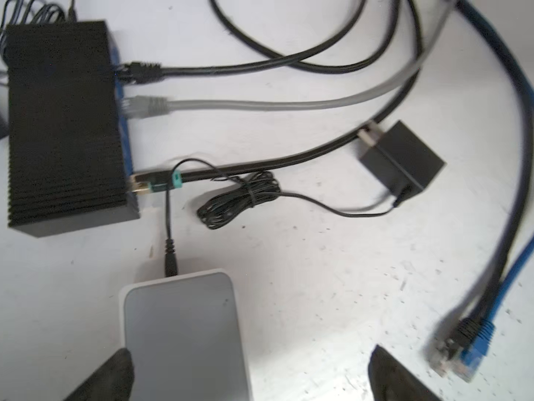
the black ribbed switch @ (x=61, y=126) lateral offset	0.12 metres left.
fingertips to the white-and-grey plastic switch @ (x=183, y=345)	0.06 metres.
sideways offset of the blue network plug @ (x=475, y=345) from fingertips	0.16 metres right.
the black ribbed switch @ (x=61, y=126) distance along gripper axis	0.11 metres.
